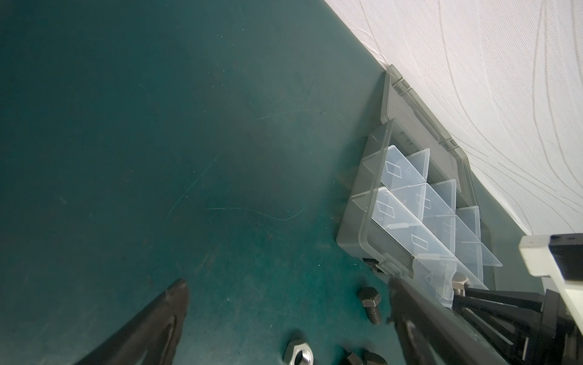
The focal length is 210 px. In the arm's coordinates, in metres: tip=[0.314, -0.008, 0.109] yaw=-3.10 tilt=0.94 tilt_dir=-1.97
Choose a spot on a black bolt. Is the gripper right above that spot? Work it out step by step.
Black bolt: at (369, 295)
Where the gripper would land: (226, 277)
Error right in the picture ≈ 0.159 m
Error up in the picture ≈ -0.023 m
Picture right, in the arm's axes = (cos(yaw), sin(yaw)) = (cos(-3.10), sin(-3.10)) = (-0.999, -0.042)
Picture up, in the arm's axes = (-sin(yaw), cos(yaw)) = (0.042, -0.999)
Move = error right · picture right + error up · picture up = 0.159 · (-0.999, -0.042) + (-0.023) · (0.042, -0.999) = (-0.160, 0.016) m
New position = tip + move = (0.314, -0.008) + (-0.160, 0.016) = (0.154, 0.008) m
Length of the move = √((-0.160)² + 0.016²) = 0.161 m
Lined up (within 0.02 m)? 0.161 ≥ 0.02, so no
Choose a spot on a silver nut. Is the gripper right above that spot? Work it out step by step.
Silver nut: at (298, 350)
Where the gripper would land: (226, 277)
Error right in the picture ≈ 0.067 m
Error up in the picture ≈ -0.056 m
Picture right, in the arm's axes = (cos(yaw), sin(yaw)) = (cos(-3.10), sin(-3.10)) = (-0.999, -0.042)
Picture up, in the arm's axes = (-sin(yaw), cos(yaw)) = (0.042, -0.999)
Move = error right · picture right + error up · picture up = 0.067 · (-0.999, -0.042) + (-0.056) · (0.042, -0.999) = (-0.069, 0.053) m
New position = tip + move = (0.314, -0.008) + (-0.069, 0.053) = (0.245, 0.045) m
Length of the move = √((-0.069)² + 0.053²) = 0.087 m
Lined up (within 0.02 m)? 0.087 ≥ 0.02, so no
